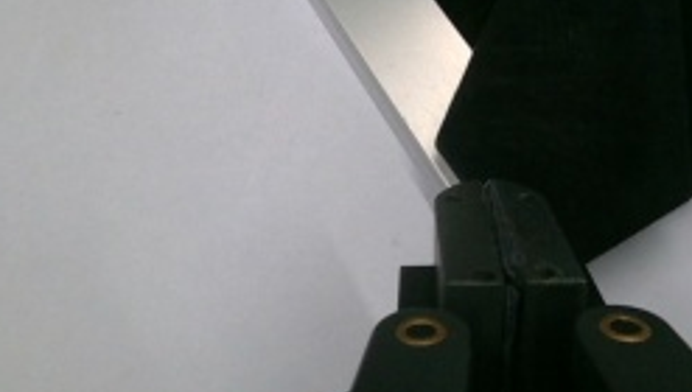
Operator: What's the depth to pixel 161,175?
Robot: 17.7 cm
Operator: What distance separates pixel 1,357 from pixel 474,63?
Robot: 14.4 cm
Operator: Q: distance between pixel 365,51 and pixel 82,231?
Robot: 9.3 cm
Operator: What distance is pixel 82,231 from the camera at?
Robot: 17.4 cm
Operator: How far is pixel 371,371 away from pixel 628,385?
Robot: 2.6 cm
